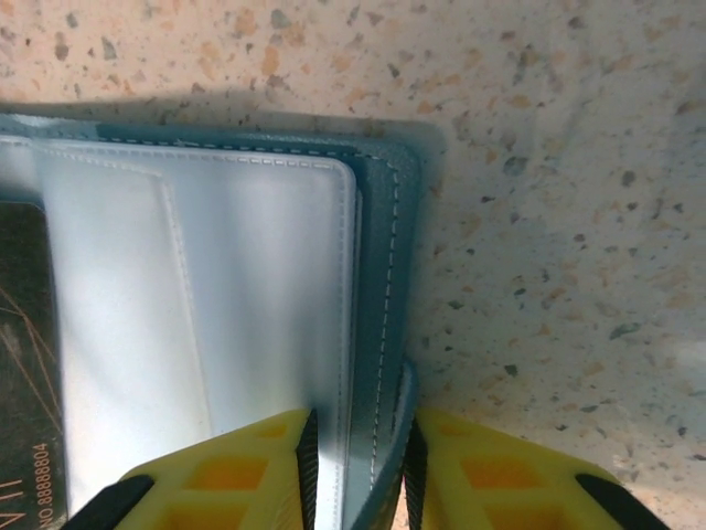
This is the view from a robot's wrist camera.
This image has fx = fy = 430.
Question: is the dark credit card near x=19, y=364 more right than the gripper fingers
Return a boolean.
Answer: False

